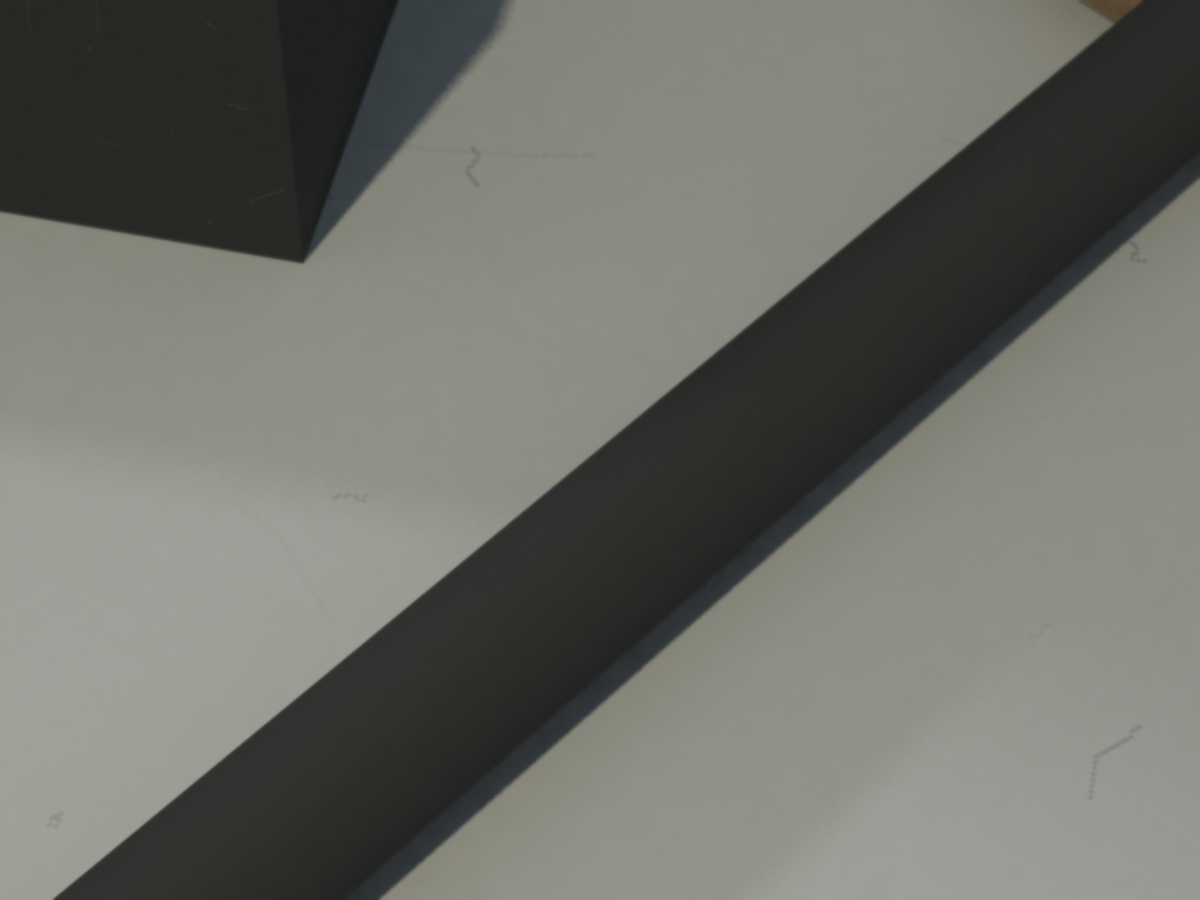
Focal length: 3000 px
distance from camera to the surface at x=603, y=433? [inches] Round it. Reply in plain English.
The surface at x=603, y=433 is at a depth of 18 inches.
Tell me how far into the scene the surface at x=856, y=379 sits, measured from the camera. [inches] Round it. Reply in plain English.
The surface at x=856, y=379 appears at a camera distance of 17 inches.
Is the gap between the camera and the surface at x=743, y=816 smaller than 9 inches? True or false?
False.
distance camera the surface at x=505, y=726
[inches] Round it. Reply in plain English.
The depth of the surface at x=505, y=726 is 16 inches.
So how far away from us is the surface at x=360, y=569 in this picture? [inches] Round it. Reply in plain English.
From the viewpoint of this photo, the surface at x=360, y=569 is 18 inches away.
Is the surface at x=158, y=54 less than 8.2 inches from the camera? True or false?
False.
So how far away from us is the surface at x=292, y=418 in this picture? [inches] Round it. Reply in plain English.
From where the picture was taken, the surface at x=292, y=418 is about 18 inches away.
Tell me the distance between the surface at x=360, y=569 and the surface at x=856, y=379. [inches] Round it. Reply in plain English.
As the crow flies, the surface at x=360, y=569 to the surface at x=856, y=379 is 3 inches.
